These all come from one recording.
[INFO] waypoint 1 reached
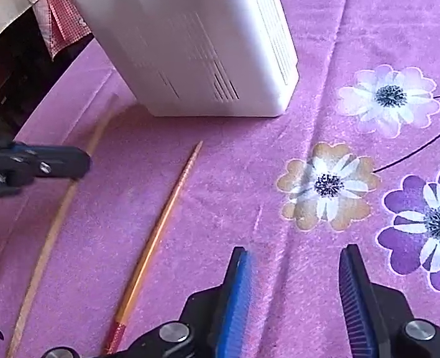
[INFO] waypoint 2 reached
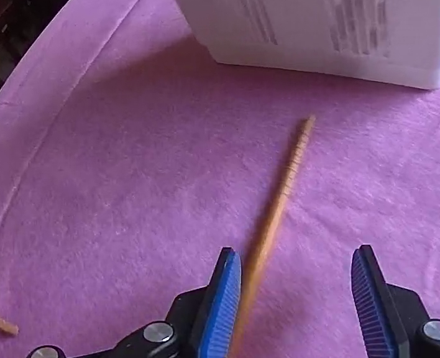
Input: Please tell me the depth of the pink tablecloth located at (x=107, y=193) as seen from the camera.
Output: 201 mm
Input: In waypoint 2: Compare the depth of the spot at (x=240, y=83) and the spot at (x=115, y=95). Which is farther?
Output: The spot at (x=115, y=95)
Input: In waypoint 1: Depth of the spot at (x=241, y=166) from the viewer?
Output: 261 mm
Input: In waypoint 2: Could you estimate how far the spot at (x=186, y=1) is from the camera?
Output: 176 mm
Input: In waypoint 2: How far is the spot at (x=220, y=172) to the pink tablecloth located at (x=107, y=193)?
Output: 66 mm
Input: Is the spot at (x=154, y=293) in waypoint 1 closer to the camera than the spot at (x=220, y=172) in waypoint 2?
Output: No
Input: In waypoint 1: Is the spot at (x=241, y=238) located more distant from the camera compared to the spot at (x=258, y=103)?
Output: No
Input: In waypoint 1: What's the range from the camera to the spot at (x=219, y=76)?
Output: 260 mm
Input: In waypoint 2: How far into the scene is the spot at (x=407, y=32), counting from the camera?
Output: 132 mm
